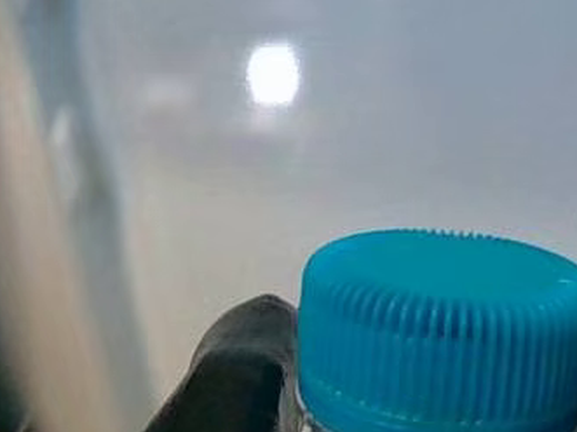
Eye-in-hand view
Q: What's the straight distance from the blue ribbed cap near (445, 344) over to point (481, 246)?
A: approx. 17 millimeters
Q: Where along the depth axis is the blue ribbed cap near (445, 344), counting from the camera?
A: approx. 61 millimeters
Q: How far off is point (426, 237) from whoever took this picture?
A: approx. 77 millimeters
Q: camera to point (201, 359) distance pls
A: approx. 73 millimeters
Q: I'm checking: point (461, 270) further than 100 millimeters from the camera?
A: no
